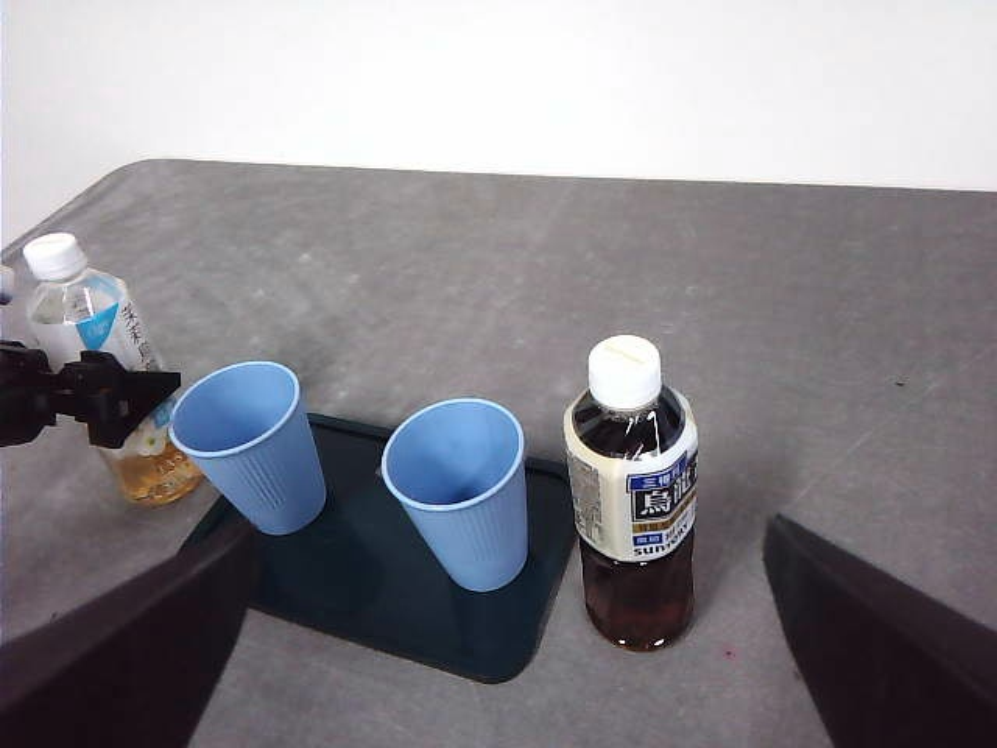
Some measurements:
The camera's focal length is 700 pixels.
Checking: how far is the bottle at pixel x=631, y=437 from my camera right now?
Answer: Roughly 11.9 inches from the viewpoint.
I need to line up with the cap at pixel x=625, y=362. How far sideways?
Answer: About 1.9 inches to the right, I think.
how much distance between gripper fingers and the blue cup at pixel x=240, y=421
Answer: 16.4 inches, roughly.
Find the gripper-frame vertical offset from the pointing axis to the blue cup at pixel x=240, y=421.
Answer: It's 5.5 inches down.
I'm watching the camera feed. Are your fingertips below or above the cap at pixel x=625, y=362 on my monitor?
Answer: The fingertips appear below the cap at pixel x=625, y=362 in the photo.
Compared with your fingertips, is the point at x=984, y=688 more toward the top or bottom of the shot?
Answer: The point at x=984, y=688 is closer to the bottom edge than the fingertips.
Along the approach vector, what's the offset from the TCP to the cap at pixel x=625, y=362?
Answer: About 6.8 inches along the axis.
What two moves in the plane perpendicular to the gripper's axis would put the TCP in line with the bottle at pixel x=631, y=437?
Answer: Move the gripper 2.0 inches to the right and 2.5 inches down.
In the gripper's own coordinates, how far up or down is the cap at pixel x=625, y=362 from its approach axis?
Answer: The up/down offset of the cap at pixel x=625, y=362 from the tool axis, in the gripper frame, is 1.2 inches down.
